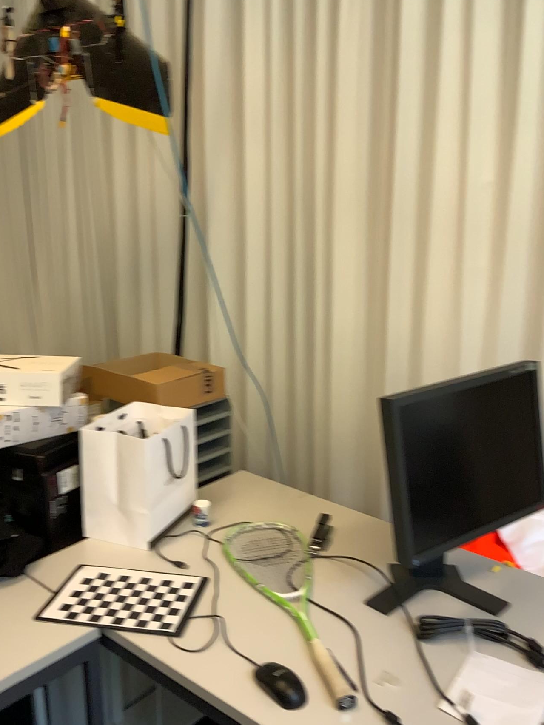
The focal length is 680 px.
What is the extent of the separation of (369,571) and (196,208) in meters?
1.41

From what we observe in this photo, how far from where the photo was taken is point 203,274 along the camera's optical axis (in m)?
2.43

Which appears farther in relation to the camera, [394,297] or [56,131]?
[56,131]

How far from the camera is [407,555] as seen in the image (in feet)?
4.61

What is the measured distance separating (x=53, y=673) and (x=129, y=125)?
1362 millimetres

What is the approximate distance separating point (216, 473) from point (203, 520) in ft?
1.01

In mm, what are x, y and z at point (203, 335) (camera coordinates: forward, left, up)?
(2559, 259, 101)

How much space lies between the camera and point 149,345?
2.75 m

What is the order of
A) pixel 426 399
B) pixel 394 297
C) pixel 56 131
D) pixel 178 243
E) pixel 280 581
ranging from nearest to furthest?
pixel 426 399 < pixel 280 581 < pixel 394 297 < pixel 178 243 < pixel 56 131

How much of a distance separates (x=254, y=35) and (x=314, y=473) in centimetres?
147

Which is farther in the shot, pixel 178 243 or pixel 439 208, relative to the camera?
pixel 178 243

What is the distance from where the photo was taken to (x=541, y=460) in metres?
1.94

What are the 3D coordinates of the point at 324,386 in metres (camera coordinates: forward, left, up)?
(2.25, -0.17, -0.08)

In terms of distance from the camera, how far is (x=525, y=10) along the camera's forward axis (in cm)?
166

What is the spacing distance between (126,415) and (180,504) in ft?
0.95

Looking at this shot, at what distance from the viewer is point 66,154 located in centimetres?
289

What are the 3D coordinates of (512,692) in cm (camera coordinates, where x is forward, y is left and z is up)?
(125, -44, -60)

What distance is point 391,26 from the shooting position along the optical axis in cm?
187

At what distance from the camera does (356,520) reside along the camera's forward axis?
74.5 inches

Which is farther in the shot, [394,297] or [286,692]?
[394,297]

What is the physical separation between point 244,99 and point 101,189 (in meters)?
0.83

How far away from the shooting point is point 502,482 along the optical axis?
5.12 ft

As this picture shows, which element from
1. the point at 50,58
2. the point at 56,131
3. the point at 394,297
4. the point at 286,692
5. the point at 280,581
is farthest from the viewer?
the point at 56,131
